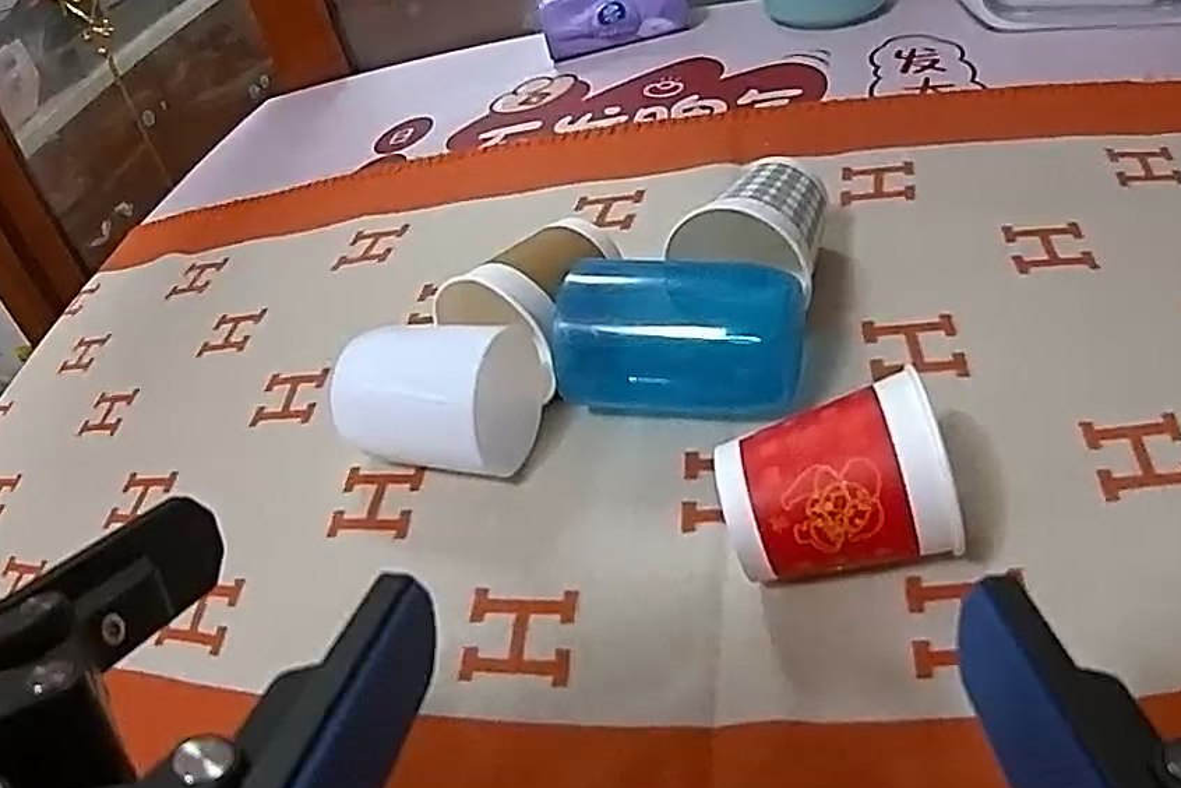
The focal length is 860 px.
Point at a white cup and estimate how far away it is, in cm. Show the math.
Pixel: (432, 396)
Opposite edges: (438, 469), (441, 325)
Apparent size = sqrt((441 - 438)**2 + (469 - 325)**2) = 144 px
Real size ~ 6.4 cm
Distance = focal length * real size / apparent size = 860 * 6.4 / 144 = 38.2 cm
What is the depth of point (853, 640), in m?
0.289
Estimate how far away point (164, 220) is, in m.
0.701
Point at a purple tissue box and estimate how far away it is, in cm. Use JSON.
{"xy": [619, 4], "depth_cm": 72.9}
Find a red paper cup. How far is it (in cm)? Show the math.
Pixel: (843, 484)
Opposite edges: (725, 513), (947, 457)
Apparent size = sqrt((947 - 725)**2 + (513 - 457)**2) = 229 px
Real size ~ 7.7 cm
Distance = focal length * real size / apparent size = 860 * 7.7 / 229 = 28.9 cm
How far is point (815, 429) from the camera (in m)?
0.289
